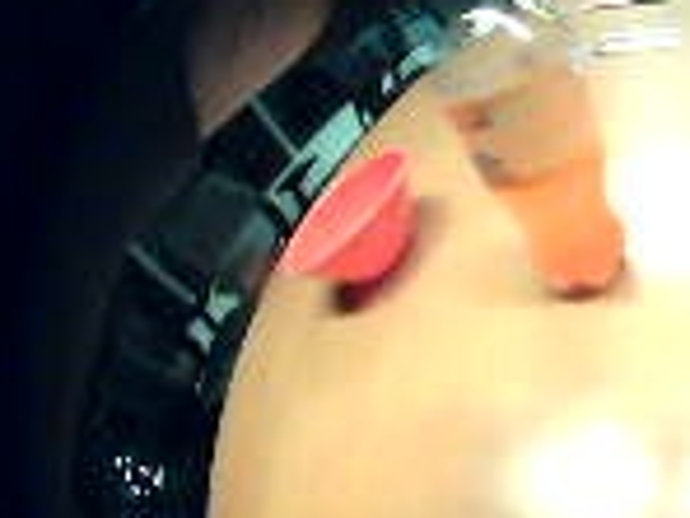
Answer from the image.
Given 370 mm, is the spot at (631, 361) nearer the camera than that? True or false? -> true
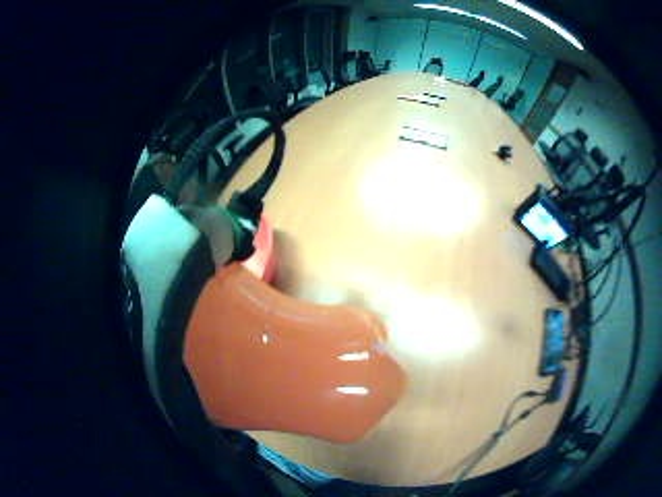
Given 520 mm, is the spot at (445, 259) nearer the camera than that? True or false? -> true
